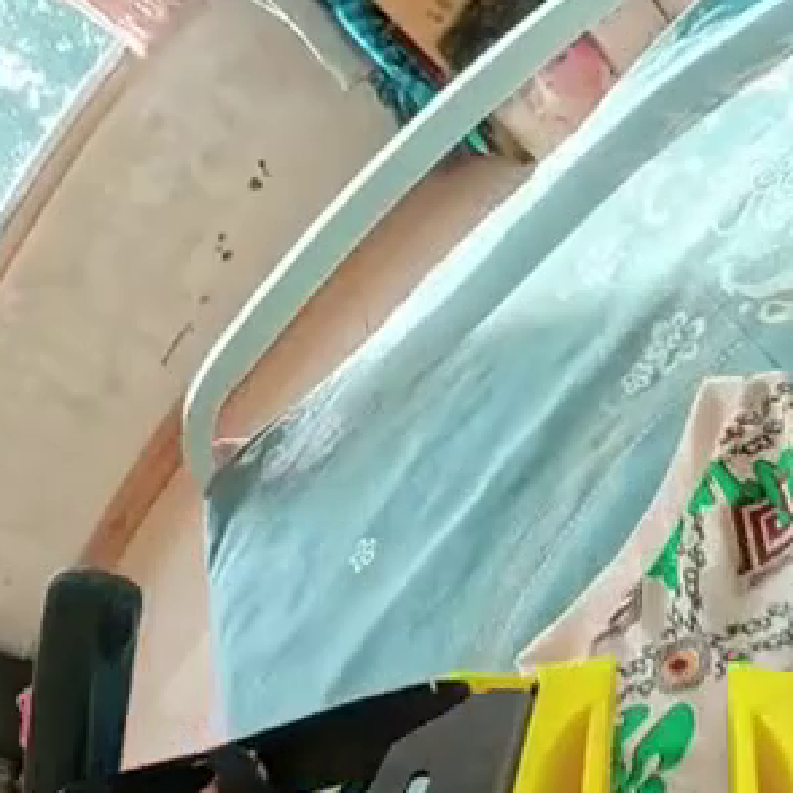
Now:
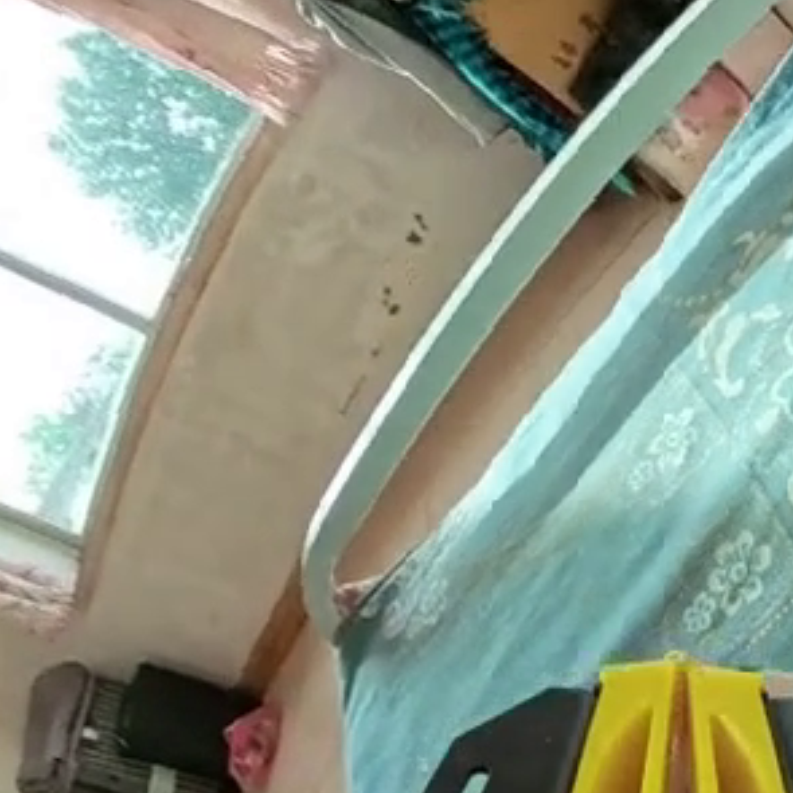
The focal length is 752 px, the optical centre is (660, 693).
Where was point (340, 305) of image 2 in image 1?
[170, 247]
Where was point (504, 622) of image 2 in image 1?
[414, 432]
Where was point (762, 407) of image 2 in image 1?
[689, 227]
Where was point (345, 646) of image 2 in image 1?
[218, 496]
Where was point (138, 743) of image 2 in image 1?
out of view
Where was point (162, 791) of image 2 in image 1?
out of view
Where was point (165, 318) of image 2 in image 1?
out of view
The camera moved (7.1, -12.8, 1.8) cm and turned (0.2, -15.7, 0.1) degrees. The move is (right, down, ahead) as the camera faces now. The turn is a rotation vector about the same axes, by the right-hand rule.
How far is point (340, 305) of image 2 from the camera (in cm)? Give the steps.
In image 1: (170, 247)
Lens distortion: too large to triangulate
Depth ≈ 241.1 cm
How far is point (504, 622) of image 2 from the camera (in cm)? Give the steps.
In image 1: (414, 432)
Lens distortion: too large to triangulate
Depth ≈ 48.1 cm
